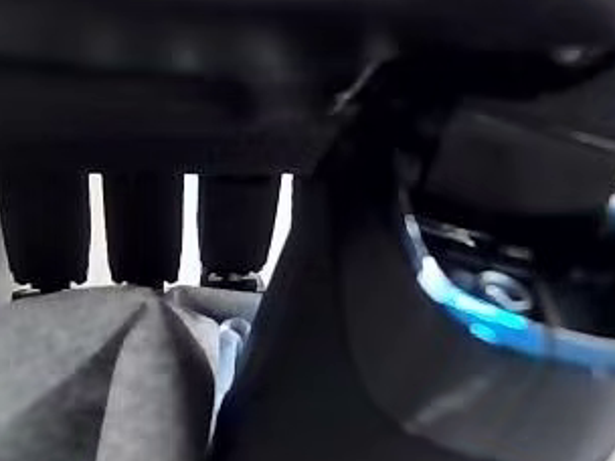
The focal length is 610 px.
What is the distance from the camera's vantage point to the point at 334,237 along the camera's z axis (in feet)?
0.219

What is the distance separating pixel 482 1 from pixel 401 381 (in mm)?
35

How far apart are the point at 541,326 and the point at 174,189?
0.231 ft

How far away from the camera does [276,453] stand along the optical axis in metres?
0.072

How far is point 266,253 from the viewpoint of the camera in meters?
0.124

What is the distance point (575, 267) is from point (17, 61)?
6.2 cm

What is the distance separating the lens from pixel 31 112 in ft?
0.208

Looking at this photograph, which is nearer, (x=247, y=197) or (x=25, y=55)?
(x=25, y=55)

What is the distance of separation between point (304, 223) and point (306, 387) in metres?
0.020

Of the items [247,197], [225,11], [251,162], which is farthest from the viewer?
[247,197]

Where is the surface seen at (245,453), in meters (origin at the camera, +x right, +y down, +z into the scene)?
(-0.008, 0.029, 0.078)

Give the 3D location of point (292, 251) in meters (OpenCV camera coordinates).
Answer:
(-0.002, 0.003, 0.078)

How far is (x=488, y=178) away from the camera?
0.065 metres

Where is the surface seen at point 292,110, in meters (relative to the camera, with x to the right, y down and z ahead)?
(-0.002, -0.013, 0.064)

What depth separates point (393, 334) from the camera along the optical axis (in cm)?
5.9

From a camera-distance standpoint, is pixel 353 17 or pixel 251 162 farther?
pixel 251 162

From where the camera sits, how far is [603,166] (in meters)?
0.068

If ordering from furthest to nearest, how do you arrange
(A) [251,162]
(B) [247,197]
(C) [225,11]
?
(B) [247,197] → (A) [251,162] → (C) [225,11]

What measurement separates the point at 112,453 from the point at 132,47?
6.4cm

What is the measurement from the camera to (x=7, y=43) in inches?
2.30

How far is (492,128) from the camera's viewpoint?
62mm
